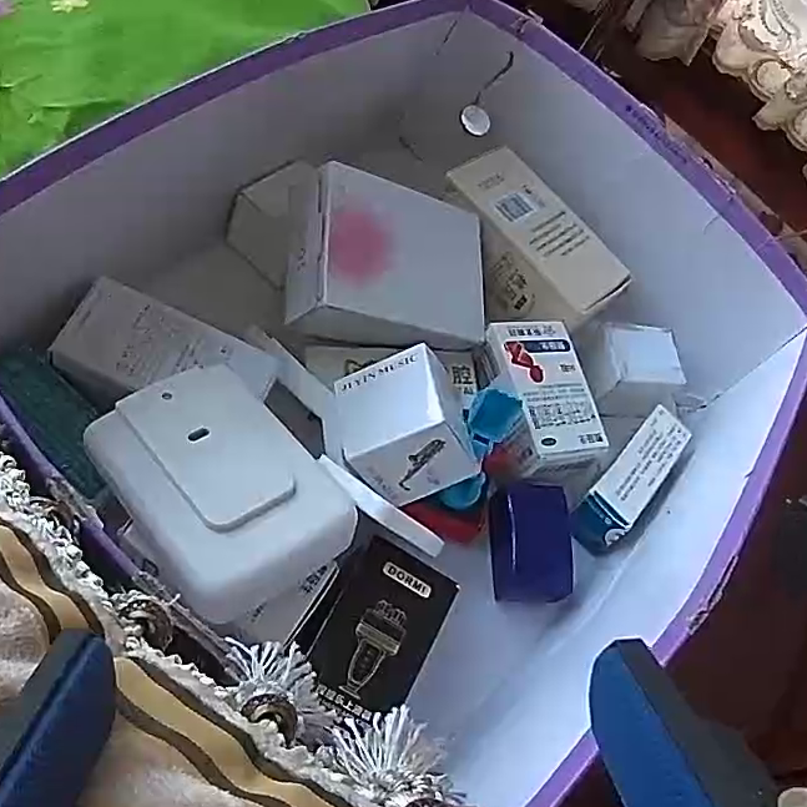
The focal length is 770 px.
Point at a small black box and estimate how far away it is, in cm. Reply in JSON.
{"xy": [387, 609], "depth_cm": 26.9}
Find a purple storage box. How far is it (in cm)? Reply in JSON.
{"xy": [130, 203], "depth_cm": 27.1}
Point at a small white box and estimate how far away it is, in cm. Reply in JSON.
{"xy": [387, 265], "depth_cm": 31.4}
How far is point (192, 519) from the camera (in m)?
0.236
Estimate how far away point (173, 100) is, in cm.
24.7
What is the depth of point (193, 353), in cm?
29.2
